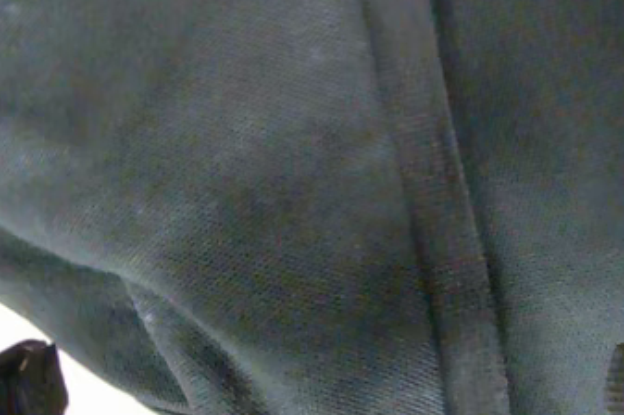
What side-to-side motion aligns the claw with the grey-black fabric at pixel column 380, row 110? 0.009 m to the right
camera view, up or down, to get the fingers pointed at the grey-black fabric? up
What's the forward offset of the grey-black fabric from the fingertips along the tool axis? roughly 0.049 m
